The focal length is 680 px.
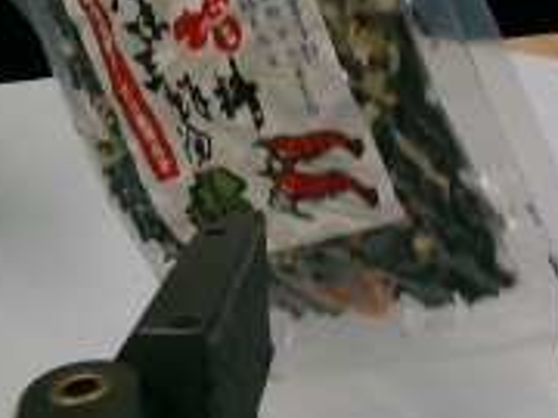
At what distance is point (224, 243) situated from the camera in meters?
0.097

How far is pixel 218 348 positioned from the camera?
7.4 centimetres

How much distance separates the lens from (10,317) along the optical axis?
348mm

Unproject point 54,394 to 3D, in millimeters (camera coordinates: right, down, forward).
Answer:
(-21, 18, 68)

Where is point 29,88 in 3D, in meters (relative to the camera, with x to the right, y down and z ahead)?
(-0.177, -0.087, 0.511)

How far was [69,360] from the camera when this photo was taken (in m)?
0.330

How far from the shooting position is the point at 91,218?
15.91 inches

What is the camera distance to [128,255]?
38.1 cm

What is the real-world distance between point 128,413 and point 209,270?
2.7 centimetres

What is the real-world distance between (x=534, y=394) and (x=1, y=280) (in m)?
0.276

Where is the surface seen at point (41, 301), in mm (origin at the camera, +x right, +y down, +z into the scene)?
(-118, 47, 356)

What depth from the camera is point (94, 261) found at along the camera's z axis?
37.8 cm

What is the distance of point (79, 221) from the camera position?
1.320 feet

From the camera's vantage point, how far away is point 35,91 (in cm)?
50.6

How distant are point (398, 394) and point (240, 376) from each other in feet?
0.806
